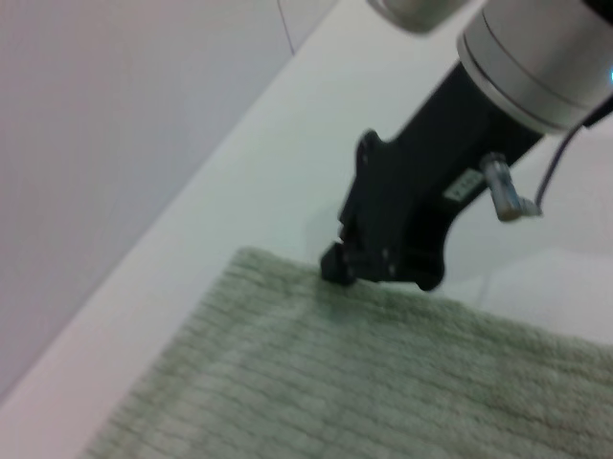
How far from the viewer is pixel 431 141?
0.231m

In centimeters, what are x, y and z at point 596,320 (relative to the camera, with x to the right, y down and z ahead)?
(14.4, 4.3, 28.7)

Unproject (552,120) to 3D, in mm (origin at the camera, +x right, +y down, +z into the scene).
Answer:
(87, -38, 203)

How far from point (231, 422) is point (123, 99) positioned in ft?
0.718

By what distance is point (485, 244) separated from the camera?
0.337m

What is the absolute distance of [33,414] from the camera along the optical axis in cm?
34.3

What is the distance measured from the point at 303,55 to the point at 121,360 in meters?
0.326

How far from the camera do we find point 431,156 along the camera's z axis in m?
0.232

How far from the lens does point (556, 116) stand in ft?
0.661

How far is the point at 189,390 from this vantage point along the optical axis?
12.28 inches

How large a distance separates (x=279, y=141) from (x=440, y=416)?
0.260 m

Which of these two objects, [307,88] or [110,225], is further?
[307,88]

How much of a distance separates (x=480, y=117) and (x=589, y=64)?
0.038m

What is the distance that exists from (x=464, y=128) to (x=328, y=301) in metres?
0.142

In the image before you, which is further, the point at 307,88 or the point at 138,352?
the point at 307,88

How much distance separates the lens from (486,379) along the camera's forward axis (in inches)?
10.79

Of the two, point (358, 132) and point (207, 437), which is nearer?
point (207, 437)

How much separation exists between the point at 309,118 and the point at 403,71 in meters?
0.087

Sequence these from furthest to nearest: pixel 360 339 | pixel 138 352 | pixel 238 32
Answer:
pixel 238 32
pixel 138 352
pixel 360 339

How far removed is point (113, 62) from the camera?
37.1 centimetres

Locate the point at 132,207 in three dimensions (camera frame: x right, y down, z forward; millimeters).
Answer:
(-118, -17, 413)

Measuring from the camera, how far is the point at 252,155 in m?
0.457

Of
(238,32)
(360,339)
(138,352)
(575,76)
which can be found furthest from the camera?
(238,32)
